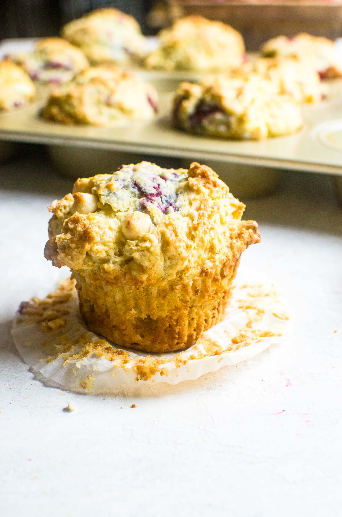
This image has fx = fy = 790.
1. Could you tell me how far apart the muffin near (151, 252) and the golden brown muffin base near (155, 310) really are? Tell me briefly.
approx 2.8cm
2. From the camera, how far is the peeled paper wrapper? Tell me briefly.
Approximately 31.6cm.
3. Planning a pinch grasp: is the muffin near (151, 252) narrower than the 10cm finger gap? True or false?
true
